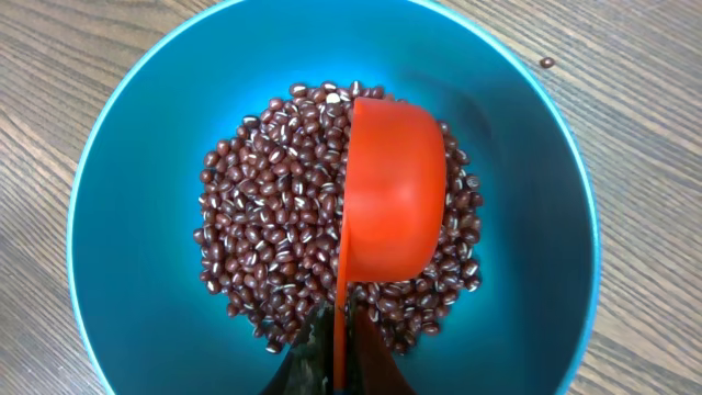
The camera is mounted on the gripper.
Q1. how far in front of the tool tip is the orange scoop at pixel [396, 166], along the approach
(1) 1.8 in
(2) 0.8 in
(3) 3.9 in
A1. 2

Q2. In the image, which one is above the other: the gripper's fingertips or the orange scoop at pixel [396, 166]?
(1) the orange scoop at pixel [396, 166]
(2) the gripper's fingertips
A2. 1

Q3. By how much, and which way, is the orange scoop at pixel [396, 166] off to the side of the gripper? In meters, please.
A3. Right: 0.013 m.

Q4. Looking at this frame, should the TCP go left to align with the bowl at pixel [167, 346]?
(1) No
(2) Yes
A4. 2

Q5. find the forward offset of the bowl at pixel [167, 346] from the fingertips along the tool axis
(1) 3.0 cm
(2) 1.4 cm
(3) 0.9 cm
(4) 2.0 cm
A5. 1

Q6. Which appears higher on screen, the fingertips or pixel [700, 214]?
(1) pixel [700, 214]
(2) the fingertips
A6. 1

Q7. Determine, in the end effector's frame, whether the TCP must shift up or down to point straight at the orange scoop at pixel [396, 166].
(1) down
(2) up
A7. 2

